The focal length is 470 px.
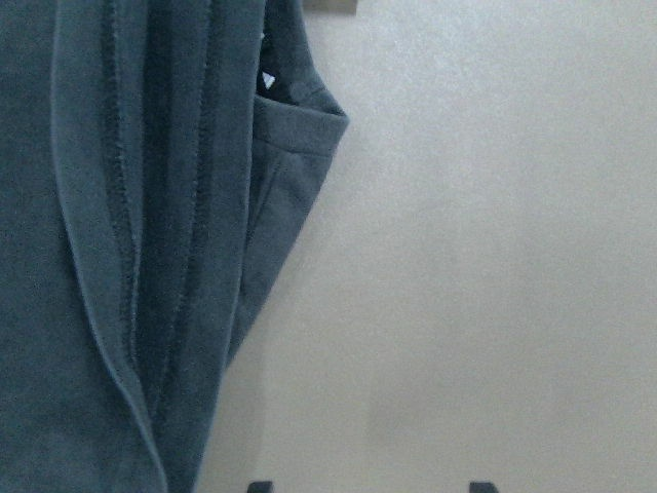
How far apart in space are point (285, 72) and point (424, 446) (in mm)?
151

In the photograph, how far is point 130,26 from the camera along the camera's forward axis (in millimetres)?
166

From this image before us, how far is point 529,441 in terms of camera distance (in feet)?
0.604

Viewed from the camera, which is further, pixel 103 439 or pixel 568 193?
pixel 568 193

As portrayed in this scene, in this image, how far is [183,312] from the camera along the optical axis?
0.166 metres

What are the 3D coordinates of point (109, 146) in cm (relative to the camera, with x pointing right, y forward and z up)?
(-7.6, 16.3, 3.4)

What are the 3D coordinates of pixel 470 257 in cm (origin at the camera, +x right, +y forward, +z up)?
(5.6, 18.8, -0.5)

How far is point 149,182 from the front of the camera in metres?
0.171

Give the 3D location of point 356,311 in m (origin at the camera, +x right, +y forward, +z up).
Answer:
(0.010, 0.182, -0.026)

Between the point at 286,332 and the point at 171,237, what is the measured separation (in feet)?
0.177

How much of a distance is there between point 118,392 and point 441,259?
12.7cm

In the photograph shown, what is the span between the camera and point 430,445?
0.591 ft

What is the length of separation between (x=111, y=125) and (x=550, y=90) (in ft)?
0.566

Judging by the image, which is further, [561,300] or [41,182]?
[561,300]

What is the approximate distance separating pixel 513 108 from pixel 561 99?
22 millimetres

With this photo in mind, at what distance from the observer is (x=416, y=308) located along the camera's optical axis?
0.184m

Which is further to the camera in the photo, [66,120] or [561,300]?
[561,300]

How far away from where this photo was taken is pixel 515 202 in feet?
0.631

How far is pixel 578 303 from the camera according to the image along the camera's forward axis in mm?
191

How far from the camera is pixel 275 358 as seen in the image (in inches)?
6.96

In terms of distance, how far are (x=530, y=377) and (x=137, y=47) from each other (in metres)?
0.192
